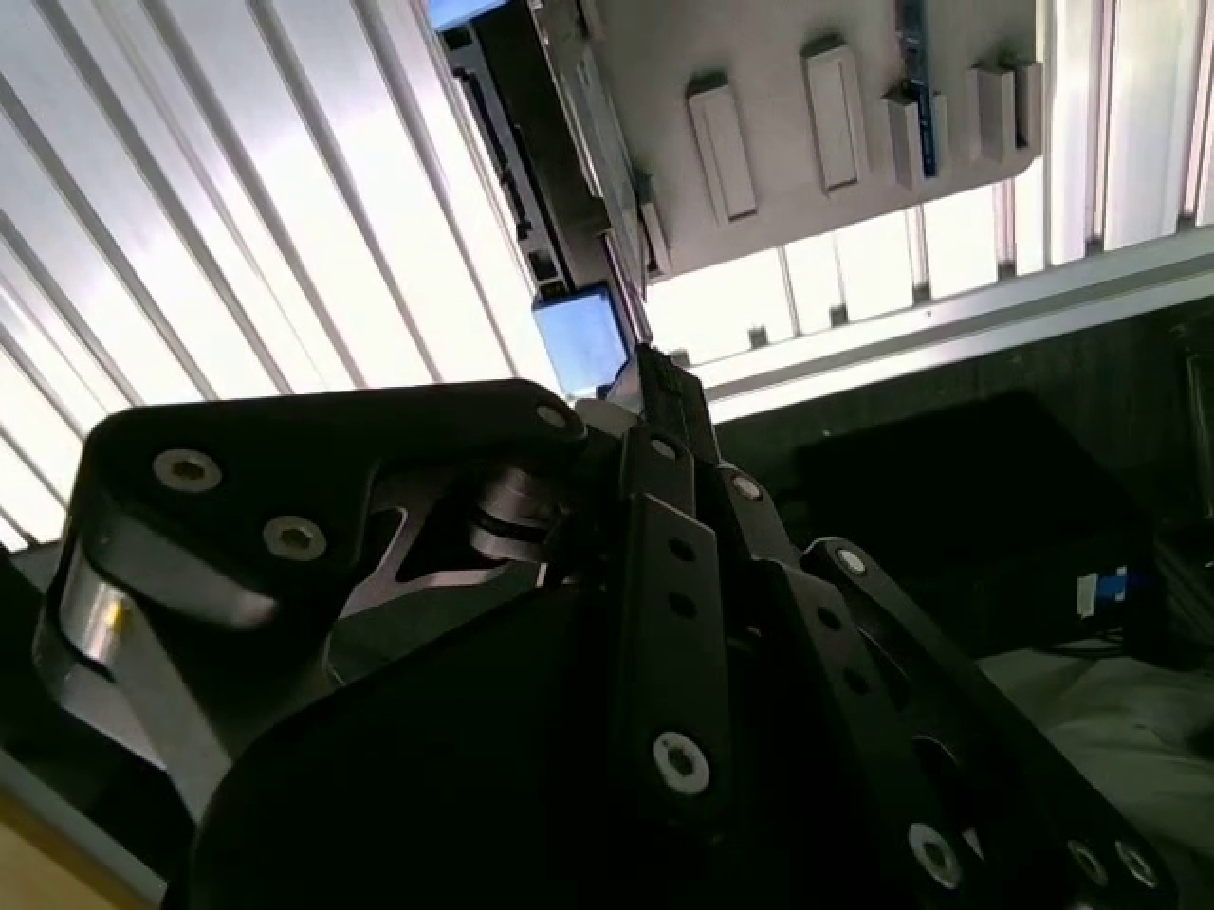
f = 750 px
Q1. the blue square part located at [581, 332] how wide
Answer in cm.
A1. approximately 2.1 centimeters

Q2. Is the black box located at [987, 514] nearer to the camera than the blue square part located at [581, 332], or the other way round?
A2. the blue square part

